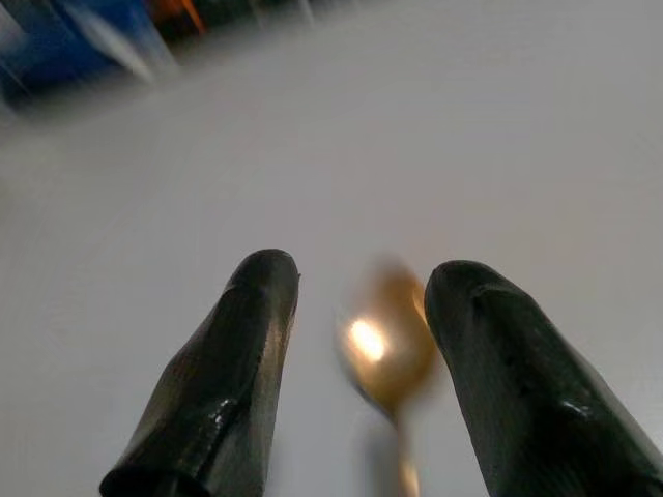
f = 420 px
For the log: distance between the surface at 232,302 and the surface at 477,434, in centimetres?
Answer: 5.1 centimetres
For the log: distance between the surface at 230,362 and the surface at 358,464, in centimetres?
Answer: 11.1 centimetres
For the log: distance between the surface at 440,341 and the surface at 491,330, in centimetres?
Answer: 2.8 centimetres
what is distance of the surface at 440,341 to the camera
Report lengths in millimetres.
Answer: Around 97 millimetres.
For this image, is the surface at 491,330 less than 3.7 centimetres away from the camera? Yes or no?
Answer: no
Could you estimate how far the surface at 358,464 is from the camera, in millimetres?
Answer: I'd say 150 millimetres.
